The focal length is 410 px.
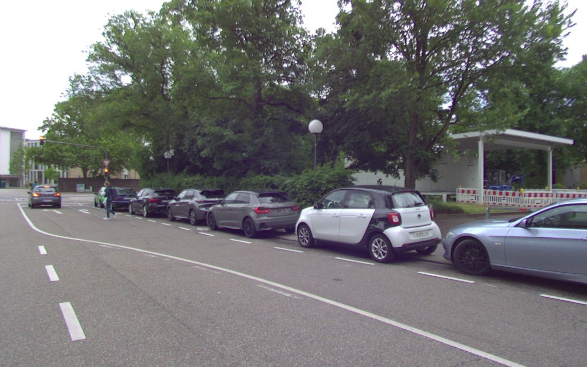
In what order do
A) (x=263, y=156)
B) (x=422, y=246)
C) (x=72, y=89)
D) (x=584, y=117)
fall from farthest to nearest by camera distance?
(x=584, y=117) > (x=72, y=89) > (x=263, y=156) > (x=422, y=246)

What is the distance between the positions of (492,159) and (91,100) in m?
36.6

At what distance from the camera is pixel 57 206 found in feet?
86.6

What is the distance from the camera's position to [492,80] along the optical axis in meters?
16.5

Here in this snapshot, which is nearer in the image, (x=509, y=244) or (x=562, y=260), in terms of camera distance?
(x=562, y=260)

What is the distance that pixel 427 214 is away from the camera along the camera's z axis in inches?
346

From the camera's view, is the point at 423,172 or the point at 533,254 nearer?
the point at 533,254

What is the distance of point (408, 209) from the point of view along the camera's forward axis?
334 inches

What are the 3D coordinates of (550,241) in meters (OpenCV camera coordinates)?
(3.90, 0.86, 6.42)

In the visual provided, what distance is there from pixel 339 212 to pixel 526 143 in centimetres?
2634

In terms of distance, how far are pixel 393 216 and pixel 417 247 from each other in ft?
2.67

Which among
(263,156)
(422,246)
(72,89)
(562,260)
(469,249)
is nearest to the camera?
(562,260)

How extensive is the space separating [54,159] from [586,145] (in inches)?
2862

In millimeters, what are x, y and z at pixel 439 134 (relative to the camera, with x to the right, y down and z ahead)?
(6633, -2191, 18908)

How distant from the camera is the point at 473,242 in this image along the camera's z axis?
24.2 feet

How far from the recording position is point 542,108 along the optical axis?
39391 mm

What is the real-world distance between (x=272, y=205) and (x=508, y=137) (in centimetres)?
2299

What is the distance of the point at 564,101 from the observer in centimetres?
3653

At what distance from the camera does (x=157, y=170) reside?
31006 millimetres

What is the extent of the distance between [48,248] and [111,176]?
70.0 meters

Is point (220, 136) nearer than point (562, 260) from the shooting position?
No

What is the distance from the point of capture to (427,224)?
873cm

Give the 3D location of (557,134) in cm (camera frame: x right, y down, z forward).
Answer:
(2255, -407, 3599)
